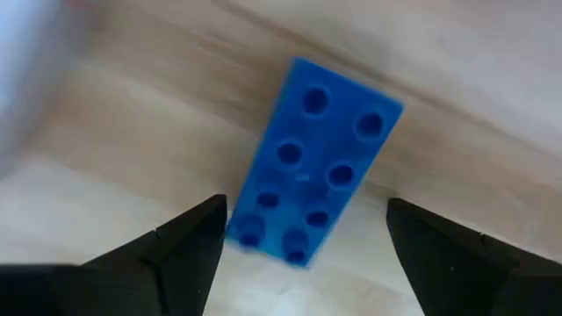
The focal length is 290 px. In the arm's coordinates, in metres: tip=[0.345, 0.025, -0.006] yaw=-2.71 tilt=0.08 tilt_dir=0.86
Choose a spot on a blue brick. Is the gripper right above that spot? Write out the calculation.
Blue brick: pixel (312, 162)
Where the gripper would land: (308, 207)
Offset right in the picture ≈ 0.001 m
Offset up in the picture ≈ 0.023 m
Picture right, in the arm's axes = (cos(yaw), sin(yaw)) = (cos(-2.71), sin(-2.71)) = (-0.908, -0.418)
Picture up, in the arm's axes = (-sin(yaw), cos(yaw)) = (0.418, -0.908)
Move = offset right · picture right + offset up · picture up = 0.001 · (-0.908, -0.418) + 0.023 · (0.418, -0.908) = (0.009, -0.021) m
New position = tip + move = (0.345, 0.025) + (0.009, -0.021) = (0.354, 0.004) m
Distance to move = √(0.009² + (-0.021)²) = 0.023 m
Lined up (within 0.02 m)? 0.023 ≥ 0.02, so no
